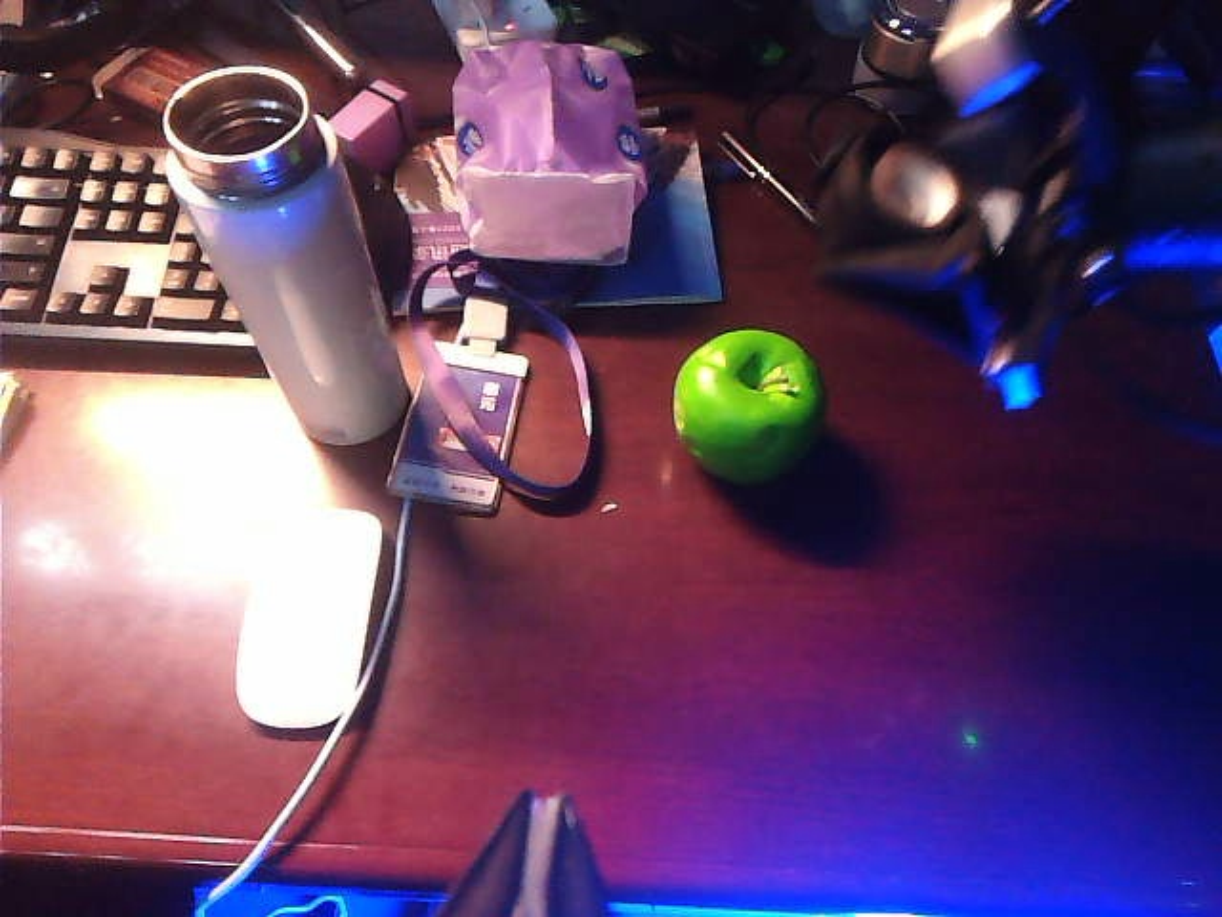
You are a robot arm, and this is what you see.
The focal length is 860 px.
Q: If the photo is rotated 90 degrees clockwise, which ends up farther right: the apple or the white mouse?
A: the apple
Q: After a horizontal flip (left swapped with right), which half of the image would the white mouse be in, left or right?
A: right
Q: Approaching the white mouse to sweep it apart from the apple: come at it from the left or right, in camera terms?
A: right
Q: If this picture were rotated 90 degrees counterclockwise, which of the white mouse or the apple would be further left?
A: the apple
